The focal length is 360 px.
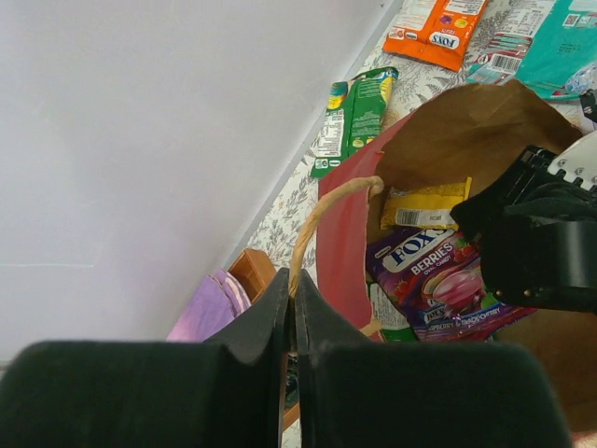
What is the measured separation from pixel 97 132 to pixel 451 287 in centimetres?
48.3

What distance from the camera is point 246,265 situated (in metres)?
0.639

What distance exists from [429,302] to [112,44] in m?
0.479

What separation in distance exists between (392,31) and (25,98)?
1.661 ft

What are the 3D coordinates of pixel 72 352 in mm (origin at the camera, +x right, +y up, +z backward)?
(-21, -11, -33)

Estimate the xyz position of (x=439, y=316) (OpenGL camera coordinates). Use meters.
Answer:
(0.148, -0.093, -0.385)

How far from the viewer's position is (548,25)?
39.6 centimetres

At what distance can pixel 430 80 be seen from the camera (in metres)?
0.509

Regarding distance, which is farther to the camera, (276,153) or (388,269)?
(276,153)

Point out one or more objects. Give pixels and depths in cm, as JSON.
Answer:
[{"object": "yellow packet", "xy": [425, 207], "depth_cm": 43.7}, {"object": "purple berry snack packet", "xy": [438, 276], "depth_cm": 40.6}, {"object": "green packet", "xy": [359, 107], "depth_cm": 54.0}]

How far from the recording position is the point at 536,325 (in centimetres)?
36.0

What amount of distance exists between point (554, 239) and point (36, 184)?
0.565 metres

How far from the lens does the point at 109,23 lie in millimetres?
419

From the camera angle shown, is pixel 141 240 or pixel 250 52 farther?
pixel 141 240

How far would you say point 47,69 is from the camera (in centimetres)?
41.2

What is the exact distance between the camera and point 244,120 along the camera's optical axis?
1.923 feet

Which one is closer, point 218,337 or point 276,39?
point 218,337

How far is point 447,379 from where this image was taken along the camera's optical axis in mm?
32
